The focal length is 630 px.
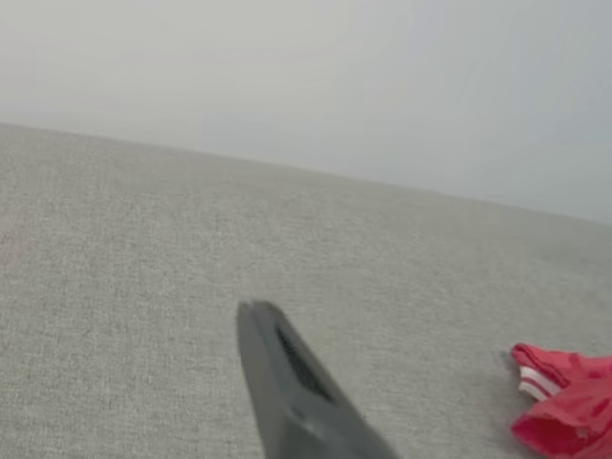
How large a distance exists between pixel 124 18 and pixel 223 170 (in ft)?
0.793

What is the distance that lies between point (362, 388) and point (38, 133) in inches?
12.50

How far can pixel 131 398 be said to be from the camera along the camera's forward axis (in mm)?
256

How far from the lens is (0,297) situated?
0.280 m

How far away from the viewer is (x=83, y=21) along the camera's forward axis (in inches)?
23.24

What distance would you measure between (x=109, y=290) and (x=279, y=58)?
0.413 metres

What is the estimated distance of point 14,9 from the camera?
569 mm

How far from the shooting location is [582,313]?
16.72 inches

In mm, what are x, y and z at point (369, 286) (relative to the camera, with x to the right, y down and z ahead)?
(33, 31, 378)

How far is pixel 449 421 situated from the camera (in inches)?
12.10

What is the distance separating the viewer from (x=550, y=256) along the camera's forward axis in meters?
0.485

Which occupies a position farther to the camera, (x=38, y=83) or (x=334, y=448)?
(x=38, y=83)

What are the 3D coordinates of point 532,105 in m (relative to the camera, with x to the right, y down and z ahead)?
(0.229, -0.132, 0.752)

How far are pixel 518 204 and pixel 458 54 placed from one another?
0.212 m

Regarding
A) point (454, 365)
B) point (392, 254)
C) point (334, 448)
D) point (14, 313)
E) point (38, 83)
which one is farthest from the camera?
point (38, 83)

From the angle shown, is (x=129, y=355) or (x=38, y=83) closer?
(x=129, y=355)

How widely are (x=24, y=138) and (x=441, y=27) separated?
0.432 meters

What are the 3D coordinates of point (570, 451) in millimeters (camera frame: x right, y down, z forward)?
(103, 90, 293)

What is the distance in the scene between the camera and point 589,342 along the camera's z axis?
1.303 ft

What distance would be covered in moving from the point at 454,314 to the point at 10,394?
9.57 inches

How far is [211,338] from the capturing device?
299mm

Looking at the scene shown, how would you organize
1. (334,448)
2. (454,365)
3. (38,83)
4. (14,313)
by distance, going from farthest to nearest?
(38,83)
(454,365)
(14,313)
(334,448)

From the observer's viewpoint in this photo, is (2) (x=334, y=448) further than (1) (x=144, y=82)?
No
